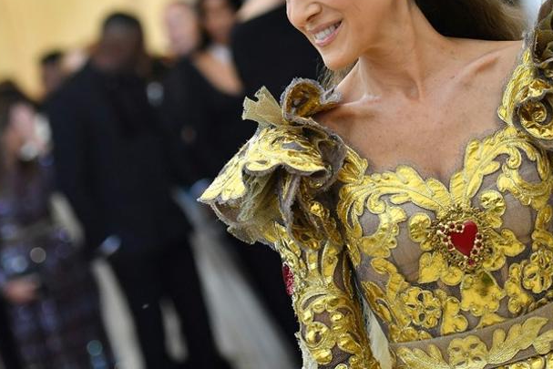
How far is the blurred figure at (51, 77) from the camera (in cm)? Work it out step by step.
Edge pixels: (45, 52), (51, 96)
True span ≈ 28.1 cm
Span in pixels = √((51 − 45)² + (96 − 52)²) = 44 px
Focal length ≈ 1410 px
Depth = focal length × true span / span in pixels = 1410 × 28.1 / 44 = 900.5 cm
